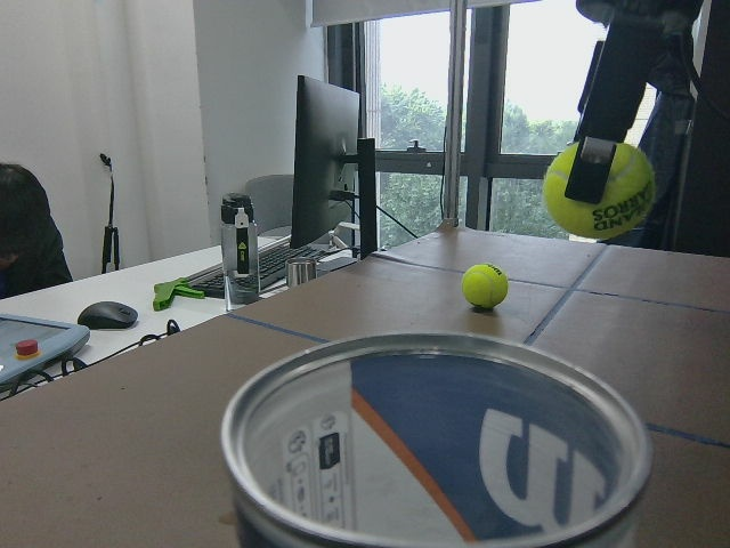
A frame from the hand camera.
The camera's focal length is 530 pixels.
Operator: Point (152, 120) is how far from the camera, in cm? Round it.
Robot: Roughly 235 cm.
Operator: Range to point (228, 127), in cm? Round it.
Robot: Roughly 237 cm.
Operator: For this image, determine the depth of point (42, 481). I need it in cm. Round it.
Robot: Roughly 41 cm.
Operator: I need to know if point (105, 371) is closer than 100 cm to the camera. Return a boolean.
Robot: True
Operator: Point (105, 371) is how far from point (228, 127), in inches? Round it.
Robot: Roughly 78 in.
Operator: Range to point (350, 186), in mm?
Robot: Roughly 1343 mm.
